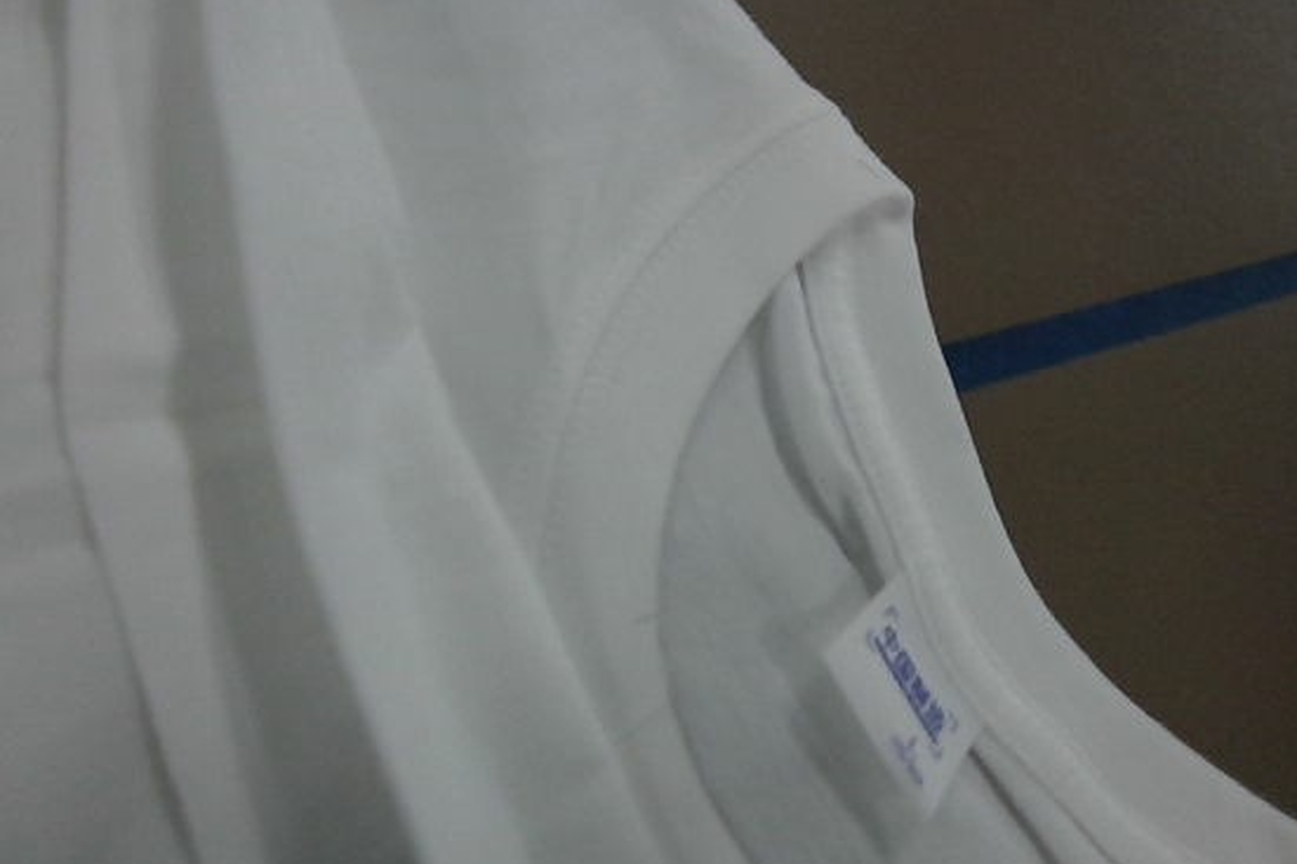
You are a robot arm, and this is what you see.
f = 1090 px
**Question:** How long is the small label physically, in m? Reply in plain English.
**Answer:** 0.032 metres, roughly.

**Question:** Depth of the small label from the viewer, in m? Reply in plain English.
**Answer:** The depth is 0.184 metres.

